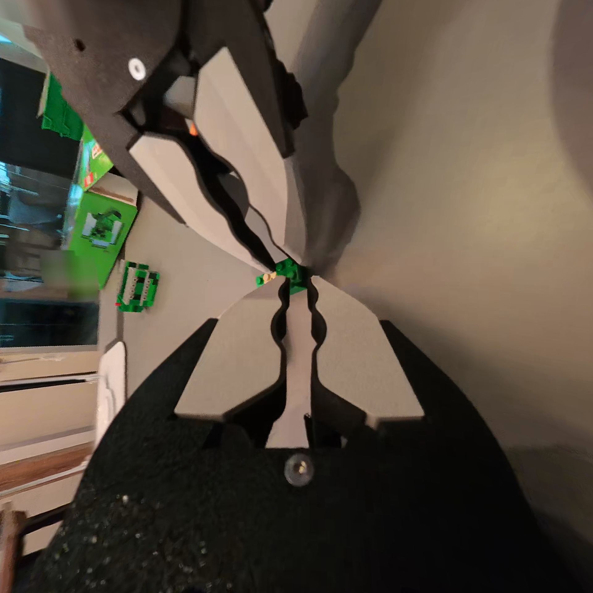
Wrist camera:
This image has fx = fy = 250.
The spot at pixel (473, 145) sits 11.1cm from the camera.
distance from the spot at pixel (473, 145) to the spot at pixel (568, 555) is roughly 15.4cm
Comparing the spot at pixel (346, 221) with the spot at pixel (208, 336), the nearer to the camera is the spot at pixel (208, 336).
Along the camera's viewing axis, the spot at pixel (148, 576) is 3.8cm out.
Measured from the camera, the farther of the spot at pixel (568, 555) and the spot at pixel (156, 110) is the spot at pixel (156, 110).
The range from the camera to the spot at pixel (527, 299) is 9.3cm.
